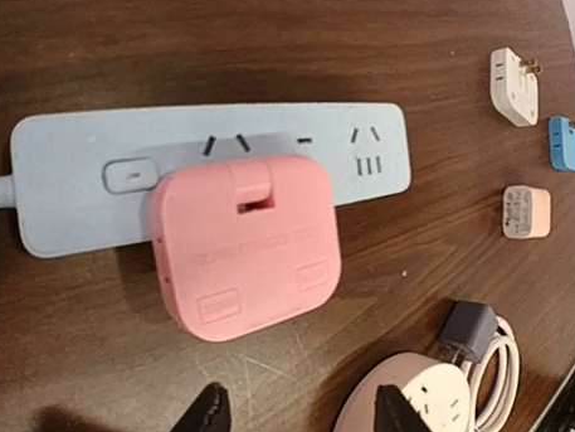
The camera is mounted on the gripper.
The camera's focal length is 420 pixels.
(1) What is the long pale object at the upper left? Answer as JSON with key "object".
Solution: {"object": "power strip"}
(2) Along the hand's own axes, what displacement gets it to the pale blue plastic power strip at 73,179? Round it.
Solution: Left by 7 cm / up by 4 cm / forward by 4 cm.
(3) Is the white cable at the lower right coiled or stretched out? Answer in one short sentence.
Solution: The white cable is coiled up.
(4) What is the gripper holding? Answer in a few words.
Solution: Nothing visible.
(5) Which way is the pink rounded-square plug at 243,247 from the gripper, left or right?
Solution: Left.
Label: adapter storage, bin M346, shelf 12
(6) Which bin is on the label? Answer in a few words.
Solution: Bin M346
